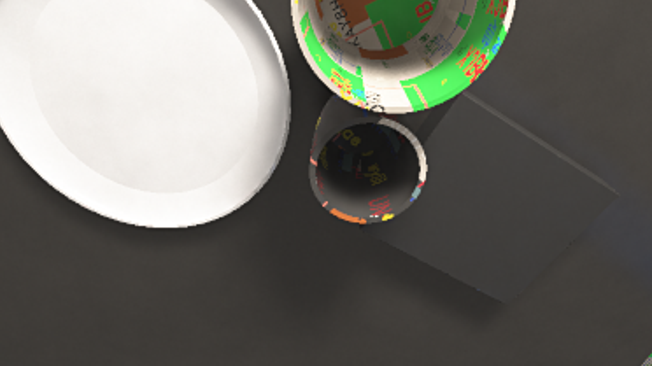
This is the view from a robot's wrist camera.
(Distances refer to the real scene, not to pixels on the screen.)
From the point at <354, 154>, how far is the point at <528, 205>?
0.12 metres
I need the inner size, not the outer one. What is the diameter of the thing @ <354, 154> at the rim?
0.05 metres
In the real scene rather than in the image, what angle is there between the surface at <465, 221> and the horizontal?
0°
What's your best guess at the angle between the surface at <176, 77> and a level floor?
0°
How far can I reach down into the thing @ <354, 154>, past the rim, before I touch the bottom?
0.08 metres
